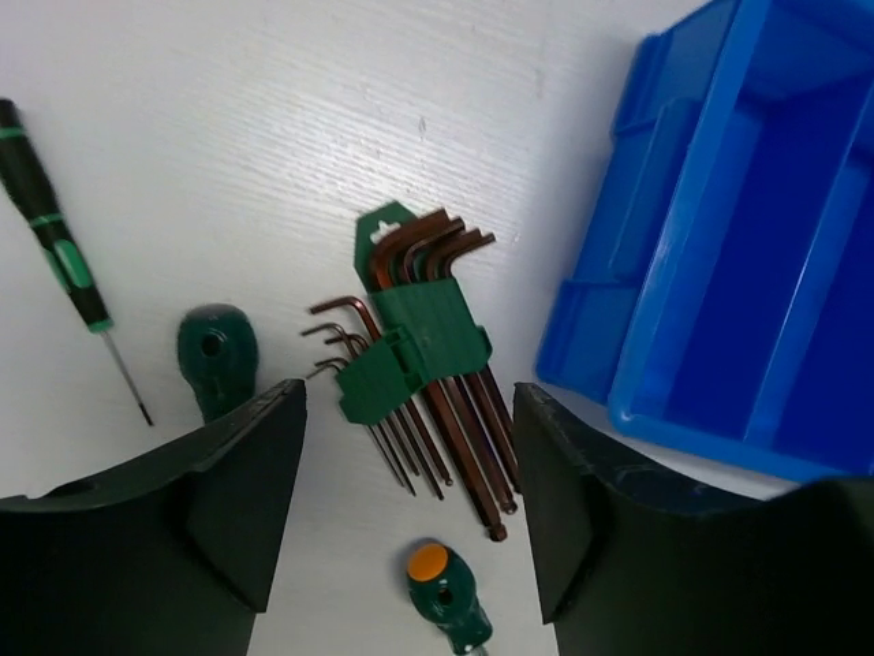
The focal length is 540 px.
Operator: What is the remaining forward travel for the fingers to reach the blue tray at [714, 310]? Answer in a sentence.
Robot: For the fingertips to be even with the blue tray, the arm must advance 4.3 inches.
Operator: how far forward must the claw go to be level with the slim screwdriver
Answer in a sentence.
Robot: In the pointing direction, the distance still to close between the jaws and the slim screwdriver is 4.0 inches.
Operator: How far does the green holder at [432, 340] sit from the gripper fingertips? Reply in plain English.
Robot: Distance from the fingertips to the green holder at [432, 340]: 4.5 inches.
